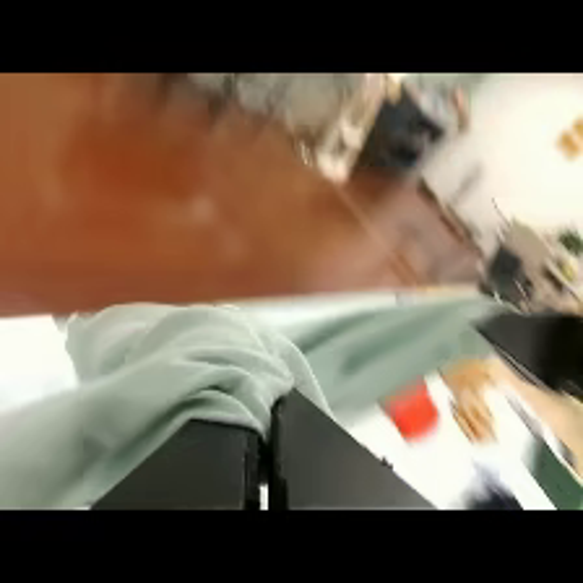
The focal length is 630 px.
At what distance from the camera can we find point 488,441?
5.358 ft

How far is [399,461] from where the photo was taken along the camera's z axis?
4.266 ft

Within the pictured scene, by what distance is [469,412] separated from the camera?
1.594 m

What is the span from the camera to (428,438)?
4.752 ft

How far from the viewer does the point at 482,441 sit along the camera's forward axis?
5.227 ft

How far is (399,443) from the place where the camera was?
134.9cm

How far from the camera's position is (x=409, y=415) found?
145.6 cm

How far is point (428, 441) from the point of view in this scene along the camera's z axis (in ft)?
4.721
